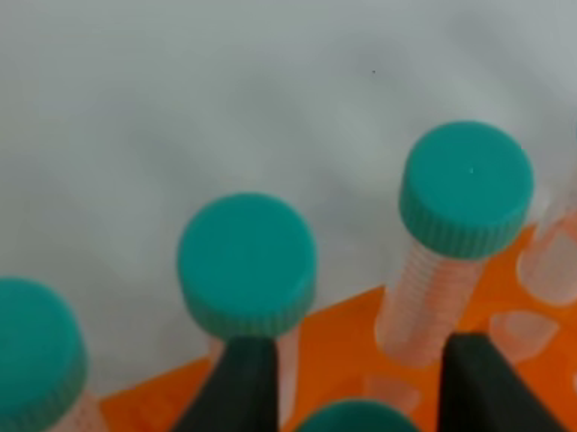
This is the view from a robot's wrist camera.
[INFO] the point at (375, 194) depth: 0.26m.
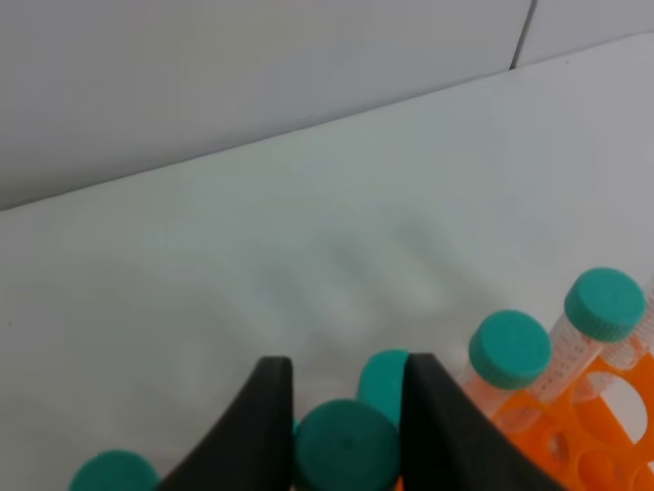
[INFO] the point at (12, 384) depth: 0.26m.
